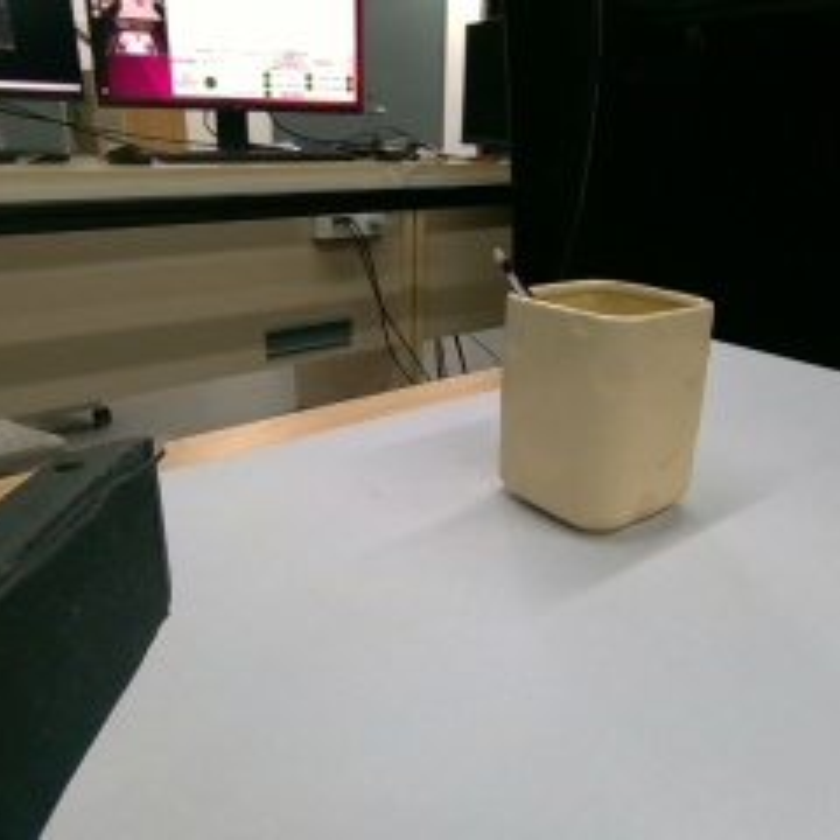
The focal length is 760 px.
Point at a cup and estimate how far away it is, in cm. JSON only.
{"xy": [607, 337], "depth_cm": 33.4}
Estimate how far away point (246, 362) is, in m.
1.593
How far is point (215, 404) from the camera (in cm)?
229.6
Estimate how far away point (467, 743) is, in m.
0.246
